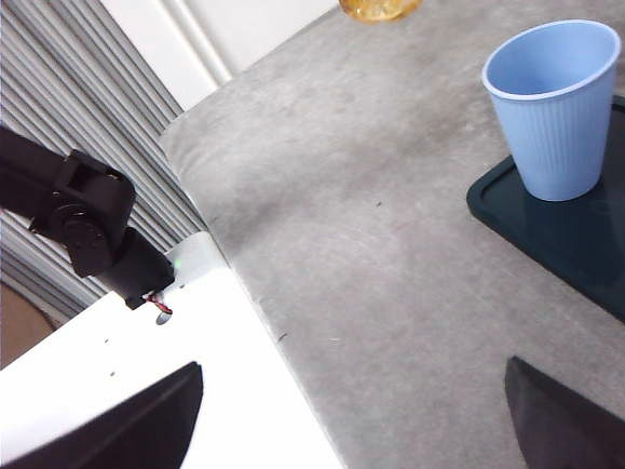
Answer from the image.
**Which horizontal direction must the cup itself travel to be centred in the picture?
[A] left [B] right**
[A]

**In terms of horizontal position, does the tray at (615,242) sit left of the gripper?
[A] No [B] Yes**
[A]

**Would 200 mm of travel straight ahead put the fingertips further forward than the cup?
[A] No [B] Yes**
[A]

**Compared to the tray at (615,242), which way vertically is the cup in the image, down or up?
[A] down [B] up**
[B]

